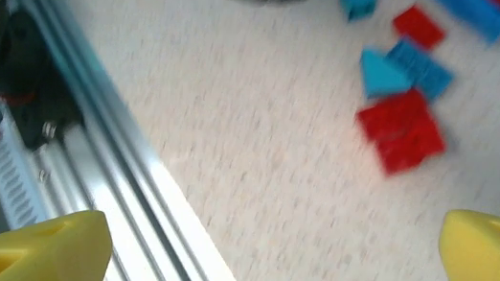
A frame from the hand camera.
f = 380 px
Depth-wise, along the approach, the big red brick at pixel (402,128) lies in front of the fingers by 23.2 centimetres.
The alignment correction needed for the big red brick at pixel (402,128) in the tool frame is 12.4 centimetres right and 11.6 centimetres down.
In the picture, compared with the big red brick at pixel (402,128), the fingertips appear lower.
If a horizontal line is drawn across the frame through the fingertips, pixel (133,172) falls above it.
